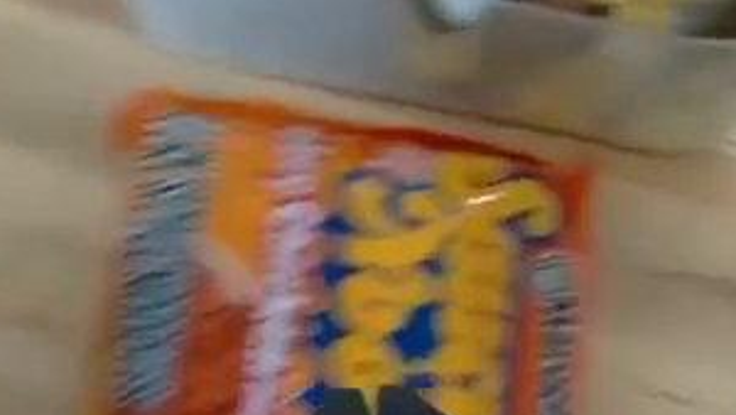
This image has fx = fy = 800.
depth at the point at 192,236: 17 centimetres
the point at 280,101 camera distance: 23 centimetres
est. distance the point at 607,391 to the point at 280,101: 12 centimetres
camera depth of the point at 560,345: 20 centimetres
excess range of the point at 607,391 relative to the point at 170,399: 5 centimetres
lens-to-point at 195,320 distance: 17 centimetres
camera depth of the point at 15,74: 22 centimetres
